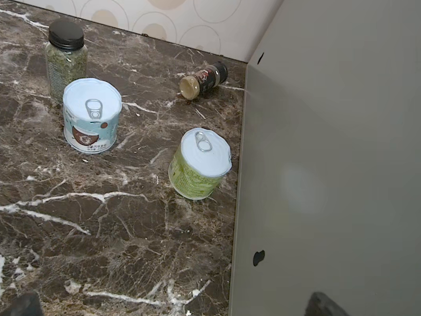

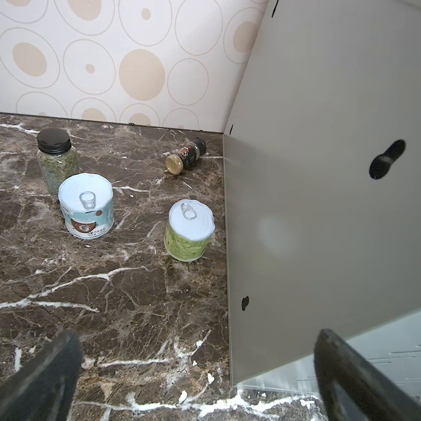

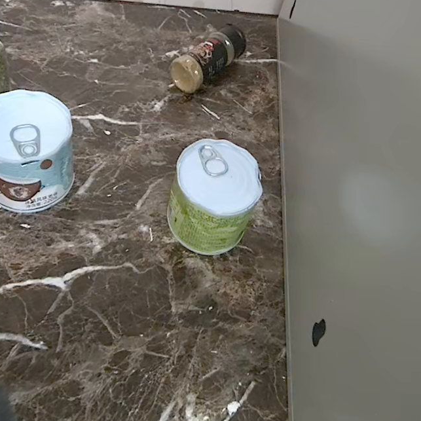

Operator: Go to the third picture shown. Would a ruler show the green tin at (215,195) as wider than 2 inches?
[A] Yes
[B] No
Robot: [A]
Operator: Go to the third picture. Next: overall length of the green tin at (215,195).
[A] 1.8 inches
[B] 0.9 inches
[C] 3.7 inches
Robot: [C]
